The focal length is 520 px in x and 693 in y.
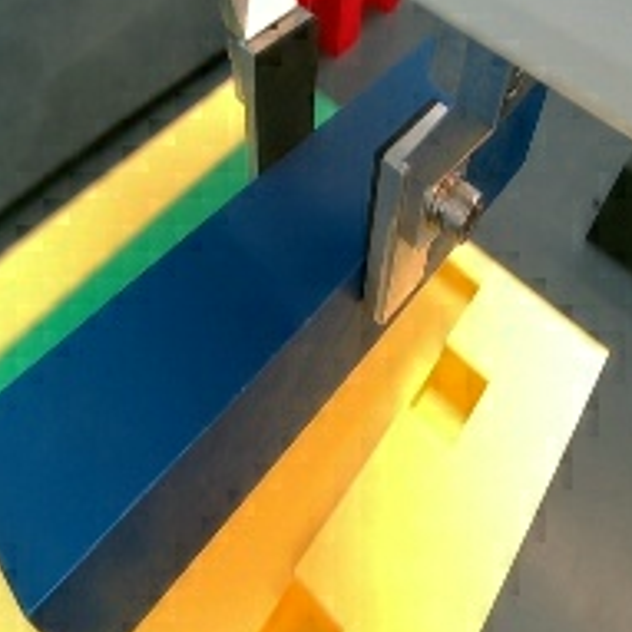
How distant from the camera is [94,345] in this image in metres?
0.11

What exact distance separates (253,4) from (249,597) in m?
0.14

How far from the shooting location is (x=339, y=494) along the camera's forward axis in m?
0.20

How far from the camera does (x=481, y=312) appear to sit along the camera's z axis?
24.0 centimetres

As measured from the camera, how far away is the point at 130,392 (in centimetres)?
10.6

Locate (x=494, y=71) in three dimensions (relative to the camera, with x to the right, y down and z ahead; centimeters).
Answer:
(3.2, -3.3, 9.6)

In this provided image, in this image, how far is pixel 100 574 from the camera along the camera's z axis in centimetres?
9.5

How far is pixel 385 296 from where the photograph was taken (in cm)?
12.8

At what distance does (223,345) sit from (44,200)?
0.26 metres

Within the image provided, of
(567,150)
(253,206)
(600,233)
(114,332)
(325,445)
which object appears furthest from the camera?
(567,150)

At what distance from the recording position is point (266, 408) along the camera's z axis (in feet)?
0.40

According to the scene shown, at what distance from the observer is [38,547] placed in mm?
89

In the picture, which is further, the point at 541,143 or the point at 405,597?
the point at 541,143

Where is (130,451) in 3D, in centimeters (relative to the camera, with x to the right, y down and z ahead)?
(-3.6, 2.0, 10.0)

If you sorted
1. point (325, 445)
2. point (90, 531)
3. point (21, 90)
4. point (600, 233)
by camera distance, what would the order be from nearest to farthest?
point (90, 531)
point (325, 445)
point (21, 90)
point (600, 233)

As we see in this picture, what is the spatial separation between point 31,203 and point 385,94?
25.1 cm

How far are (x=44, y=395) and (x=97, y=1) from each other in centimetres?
30.5

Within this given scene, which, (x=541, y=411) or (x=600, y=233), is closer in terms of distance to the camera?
(x=541, y=411)

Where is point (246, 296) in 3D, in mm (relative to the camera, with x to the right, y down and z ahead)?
(-16, -3, 122)

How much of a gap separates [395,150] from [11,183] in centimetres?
28.7

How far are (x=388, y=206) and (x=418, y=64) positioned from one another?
3.33 inches

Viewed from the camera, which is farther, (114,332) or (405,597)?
(405,597)

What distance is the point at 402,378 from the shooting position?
227 millimetres
